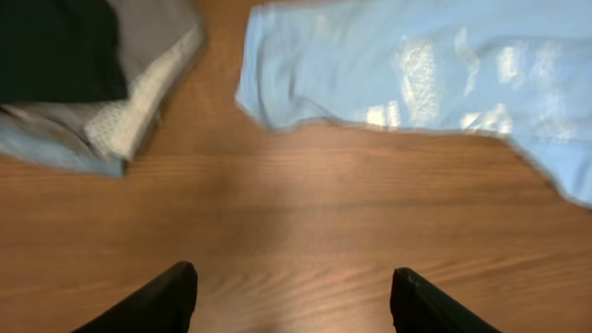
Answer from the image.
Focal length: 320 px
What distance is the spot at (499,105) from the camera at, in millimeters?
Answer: 452mm.
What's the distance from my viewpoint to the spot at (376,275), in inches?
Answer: 17in.
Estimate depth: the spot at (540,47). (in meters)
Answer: 0.46m.
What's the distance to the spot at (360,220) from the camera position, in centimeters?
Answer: 44cm.
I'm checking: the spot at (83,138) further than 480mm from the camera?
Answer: No.
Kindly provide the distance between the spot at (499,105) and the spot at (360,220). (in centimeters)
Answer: 26cm.
